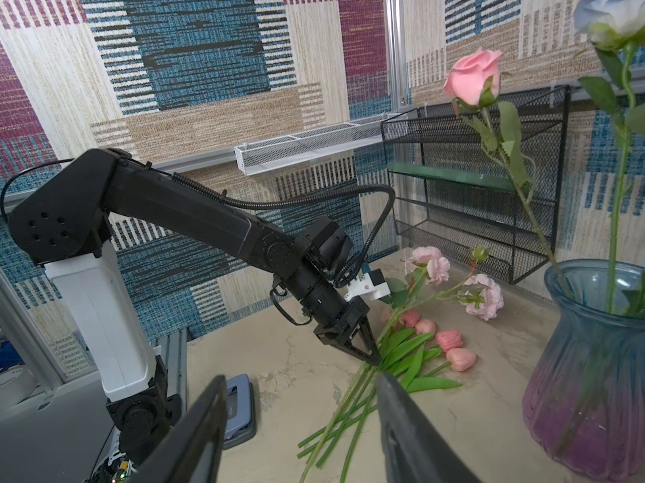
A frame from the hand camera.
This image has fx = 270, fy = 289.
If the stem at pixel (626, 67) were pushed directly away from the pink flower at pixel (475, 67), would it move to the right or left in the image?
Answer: Right.
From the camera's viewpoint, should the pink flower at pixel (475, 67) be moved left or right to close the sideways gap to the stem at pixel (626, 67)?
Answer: Right.
